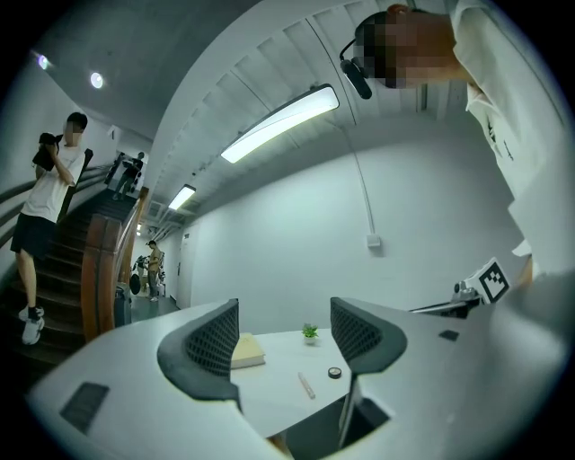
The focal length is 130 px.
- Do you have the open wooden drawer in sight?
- no
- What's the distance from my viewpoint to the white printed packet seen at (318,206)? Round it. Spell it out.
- not visible
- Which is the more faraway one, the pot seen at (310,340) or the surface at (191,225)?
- the surface at (191,225)
